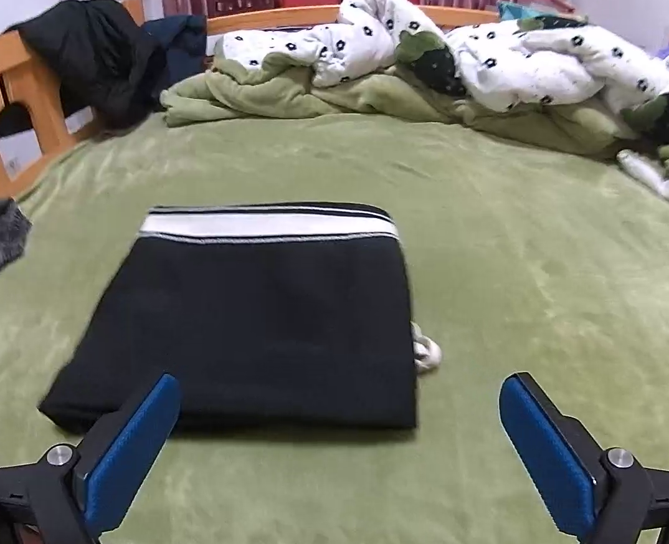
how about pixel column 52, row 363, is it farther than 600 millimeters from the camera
no
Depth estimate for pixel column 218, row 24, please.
98.3 centimeters
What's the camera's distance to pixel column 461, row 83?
73.5 centimeters
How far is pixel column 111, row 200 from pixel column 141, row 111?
51.7 centimeters
